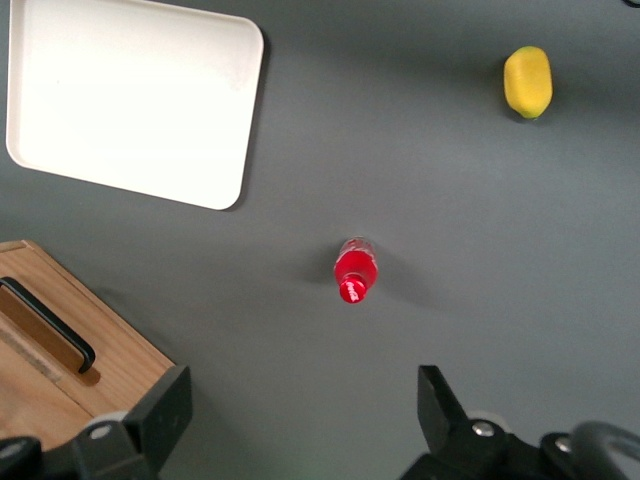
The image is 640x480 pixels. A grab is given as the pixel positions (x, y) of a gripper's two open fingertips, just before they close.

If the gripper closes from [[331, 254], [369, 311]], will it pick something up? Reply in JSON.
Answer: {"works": true}

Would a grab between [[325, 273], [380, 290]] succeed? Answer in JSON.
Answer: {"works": true}

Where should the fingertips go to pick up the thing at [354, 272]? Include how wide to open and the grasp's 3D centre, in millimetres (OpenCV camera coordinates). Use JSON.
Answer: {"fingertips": [[324, 296], [382, 263]], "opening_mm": 74, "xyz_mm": [30, 44, 419]}

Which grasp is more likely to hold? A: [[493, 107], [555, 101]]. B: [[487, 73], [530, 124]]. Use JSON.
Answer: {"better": "A", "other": "slips"}

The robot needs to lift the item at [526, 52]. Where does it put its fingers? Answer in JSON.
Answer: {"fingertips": [[501, 57], [550, 104]]}

